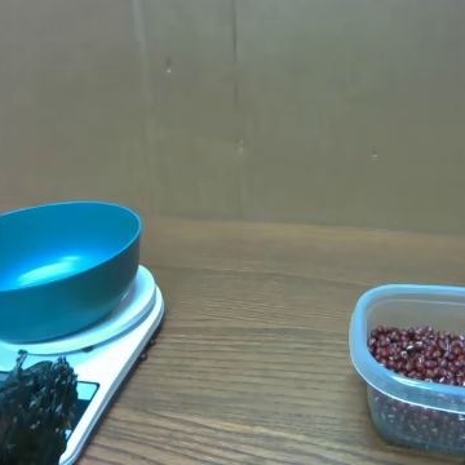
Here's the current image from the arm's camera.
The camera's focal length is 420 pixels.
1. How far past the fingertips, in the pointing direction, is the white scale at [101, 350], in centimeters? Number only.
20.1
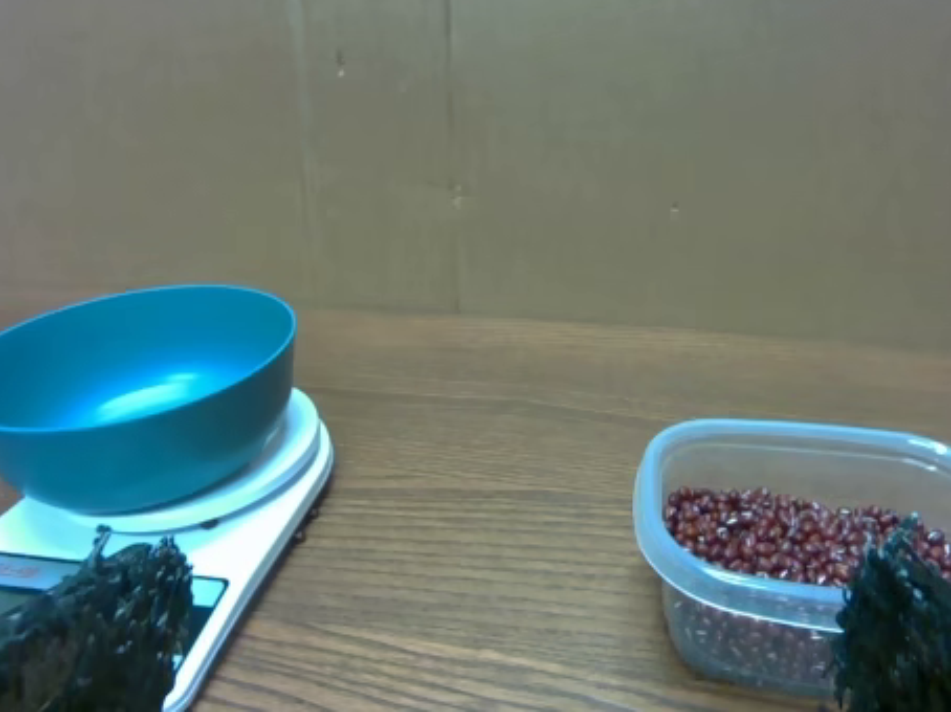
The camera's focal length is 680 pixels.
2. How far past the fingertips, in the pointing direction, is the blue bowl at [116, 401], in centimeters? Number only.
28.5
